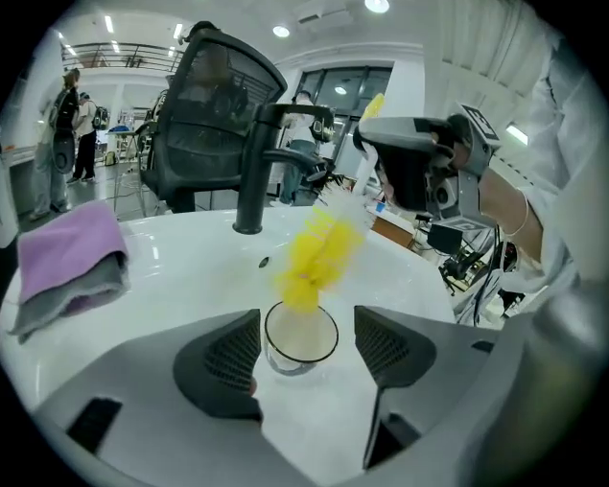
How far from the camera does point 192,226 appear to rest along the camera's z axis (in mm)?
176

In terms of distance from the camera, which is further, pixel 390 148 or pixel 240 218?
pixel 240 218

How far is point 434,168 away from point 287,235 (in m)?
0.232

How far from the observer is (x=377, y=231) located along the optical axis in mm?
1007

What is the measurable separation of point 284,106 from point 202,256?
0.681ft

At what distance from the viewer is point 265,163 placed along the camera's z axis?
0.169 meters

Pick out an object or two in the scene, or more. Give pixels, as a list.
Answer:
- black office chair [222, 113]
- clear glass cup [300, 351]

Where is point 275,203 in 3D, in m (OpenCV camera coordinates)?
(-0.418, -0.578, 2.044)

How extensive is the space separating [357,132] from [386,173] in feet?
0.187

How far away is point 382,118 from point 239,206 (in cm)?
20.8

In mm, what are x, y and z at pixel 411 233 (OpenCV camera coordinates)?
(743, -68, 868)

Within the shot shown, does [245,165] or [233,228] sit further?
[233,228]

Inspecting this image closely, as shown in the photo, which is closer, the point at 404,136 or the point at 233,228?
the point at 404,136

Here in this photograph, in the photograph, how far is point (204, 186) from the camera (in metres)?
0.524

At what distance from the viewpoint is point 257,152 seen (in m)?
0.161

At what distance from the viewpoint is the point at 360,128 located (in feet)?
0.390

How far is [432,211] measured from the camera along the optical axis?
0.137 meters

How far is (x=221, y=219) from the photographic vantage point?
0.710 ft
